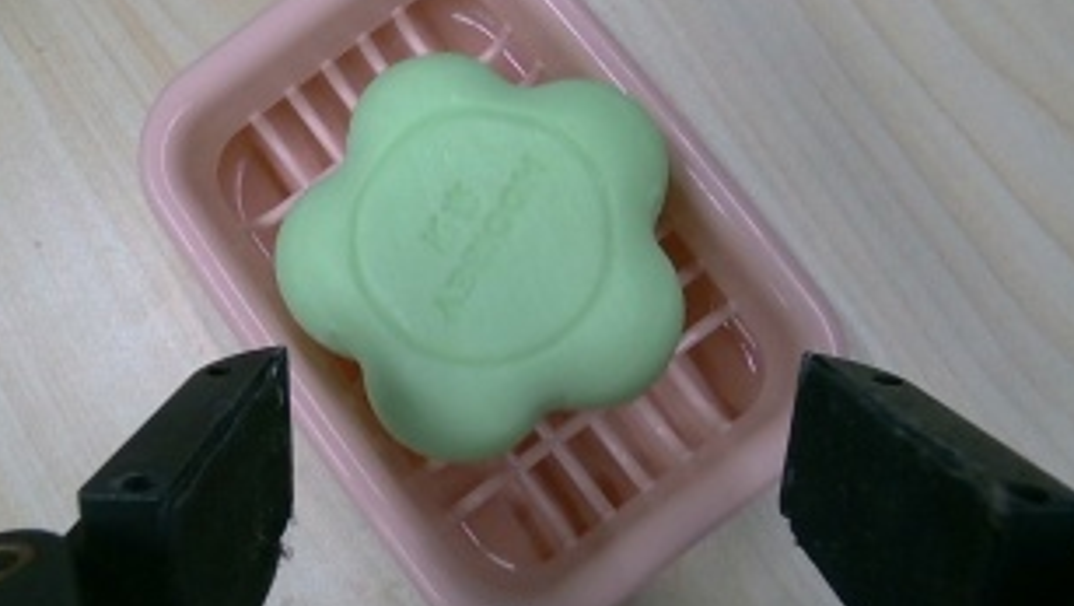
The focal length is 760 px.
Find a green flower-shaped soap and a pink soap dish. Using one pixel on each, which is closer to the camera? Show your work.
Green flower-shaped soap: pixel (484, 253), depth ≈ 11.1 cm
Pink soap dish: pixel (253, 113), depth ≈ 14.7 cm
Depths: 11.1 < 14.7
Answer: green flower-shaped soap
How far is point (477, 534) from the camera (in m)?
0.14
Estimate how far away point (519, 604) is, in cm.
12.5
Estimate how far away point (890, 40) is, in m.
0.16
